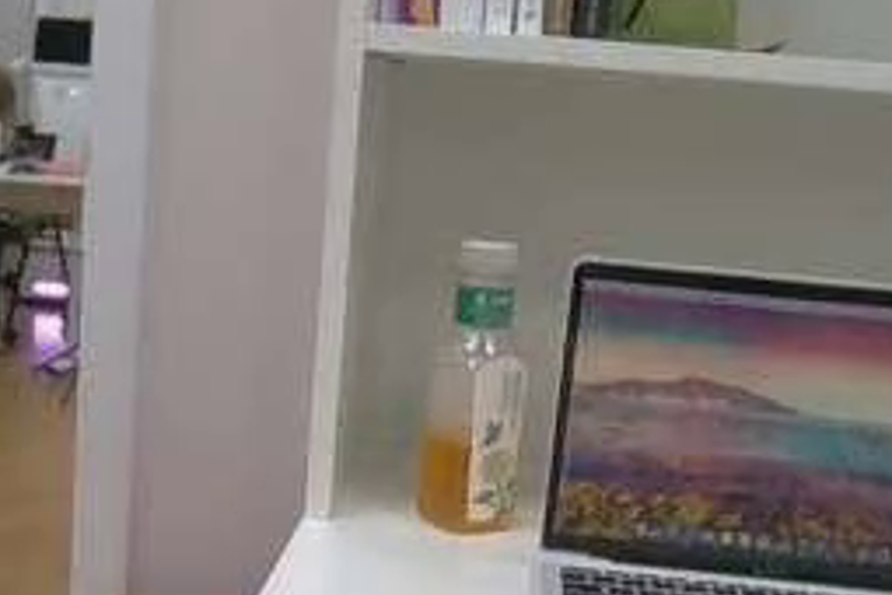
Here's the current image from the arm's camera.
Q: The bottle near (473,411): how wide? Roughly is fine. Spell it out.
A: Sixty-three millimetres
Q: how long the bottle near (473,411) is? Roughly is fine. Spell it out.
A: Two hundred two millimetres
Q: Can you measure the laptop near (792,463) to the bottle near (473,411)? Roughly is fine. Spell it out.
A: Two hundred sixteen millimetres
